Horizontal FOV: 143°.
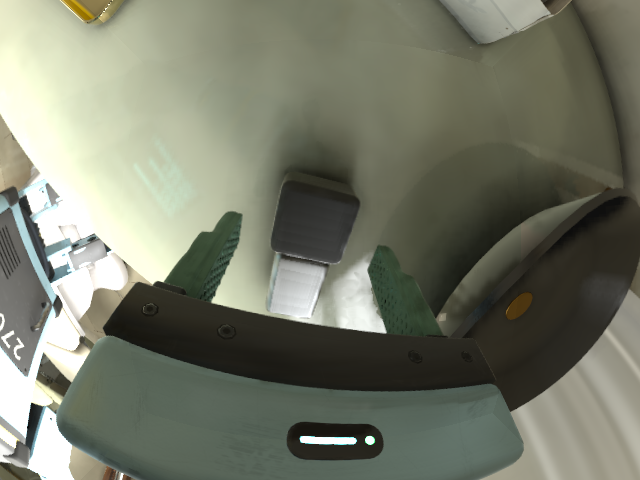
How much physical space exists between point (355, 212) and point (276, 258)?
0.205 ft

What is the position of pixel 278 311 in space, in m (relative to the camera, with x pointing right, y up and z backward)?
(-0.033, -0.056, -0.194)

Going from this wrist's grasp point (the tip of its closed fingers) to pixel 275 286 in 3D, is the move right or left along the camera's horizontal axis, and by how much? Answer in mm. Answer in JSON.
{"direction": "left", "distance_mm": 26}

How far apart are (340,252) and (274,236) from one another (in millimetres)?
44

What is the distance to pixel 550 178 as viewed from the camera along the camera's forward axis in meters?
0.176

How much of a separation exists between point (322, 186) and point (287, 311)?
0.102 m

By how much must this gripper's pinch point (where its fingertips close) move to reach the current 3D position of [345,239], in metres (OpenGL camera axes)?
(0.023, 0.002, -0.009)

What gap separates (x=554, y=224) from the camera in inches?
4.31

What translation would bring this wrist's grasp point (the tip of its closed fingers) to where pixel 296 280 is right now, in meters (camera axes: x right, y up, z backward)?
(-0.010, -0.027, -0.028)

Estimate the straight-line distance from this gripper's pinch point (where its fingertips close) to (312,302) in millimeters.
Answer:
60

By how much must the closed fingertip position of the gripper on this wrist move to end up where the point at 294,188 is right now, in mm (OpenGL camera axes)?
(-8, 32, 8)

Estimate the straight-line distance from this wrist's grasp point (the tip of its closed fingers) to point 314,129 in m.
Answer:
0.076

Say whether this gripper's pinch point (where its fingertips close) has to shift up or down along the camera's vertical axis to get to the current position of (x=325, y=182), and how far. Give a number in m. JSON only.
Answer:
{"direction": "up", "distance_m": 0.039}

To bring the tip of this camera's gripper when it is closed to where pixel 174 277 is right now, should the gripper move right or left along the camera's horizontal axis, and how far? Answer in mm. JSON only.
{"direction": "left", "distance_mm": 45}

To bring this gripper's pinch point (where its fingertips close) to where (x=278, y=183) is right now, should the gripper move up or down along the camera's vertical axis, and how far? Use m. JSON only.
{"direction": "up", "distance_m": 0.042}

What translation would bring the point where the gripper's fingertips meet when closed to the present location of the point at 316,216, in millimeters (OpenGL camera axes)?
(5, 16, 0)

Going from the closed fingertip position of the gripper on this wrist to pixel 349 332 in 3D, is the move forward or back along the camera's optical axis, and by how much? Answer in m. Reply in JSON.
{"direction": "back", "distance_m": 0.086}

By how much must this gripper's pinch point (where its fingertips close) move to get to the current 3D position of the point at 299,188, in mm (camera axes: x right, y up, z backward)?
(-5, 32, 8)

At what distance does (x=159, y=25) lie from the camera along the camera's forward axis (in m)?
0.112

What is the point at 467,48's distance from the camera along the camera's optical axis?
129mm
